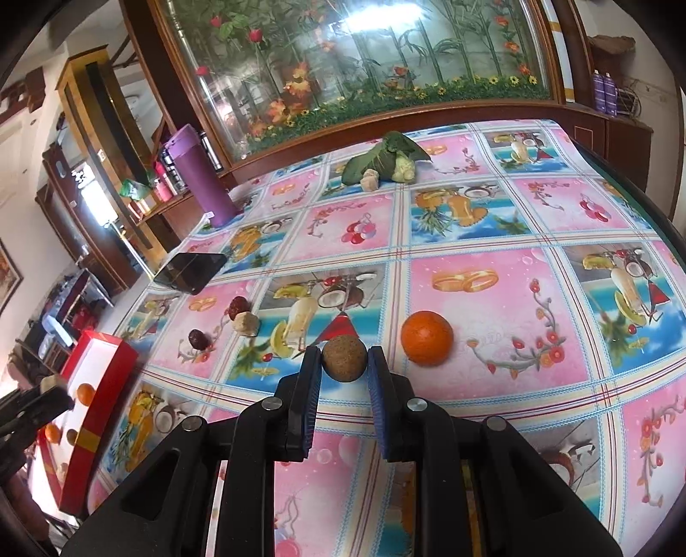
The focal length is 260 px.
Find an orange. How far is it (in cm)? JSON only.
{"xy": [425, 333], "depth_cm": 13.9}
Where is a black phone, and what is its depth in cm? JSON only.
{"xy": [189, 273], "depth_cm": 35.0}
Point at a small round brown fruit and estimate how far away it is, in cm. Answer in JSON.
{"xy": [344, 354], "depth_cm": 11.4}
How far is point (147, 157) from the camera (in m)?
1.556
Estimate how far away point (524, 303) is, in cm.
15.5
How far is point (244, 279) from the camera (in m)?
0.298
